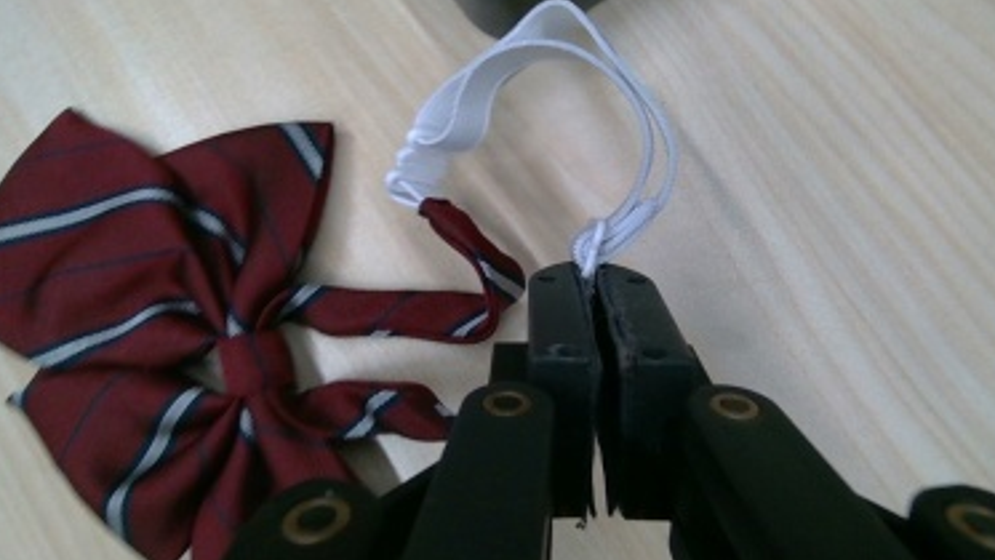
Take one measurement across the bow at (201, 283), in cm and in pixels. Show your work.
True size ≈ 12.4 cm
Edges: (46, 129), (356, 438)
Apparent size = √((356 - 46)² + (438 - 129)²) = 438 px
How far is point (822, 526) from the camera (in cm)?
5.1
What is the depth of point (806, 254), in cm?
16.4
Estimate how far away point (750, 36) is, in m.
0.170
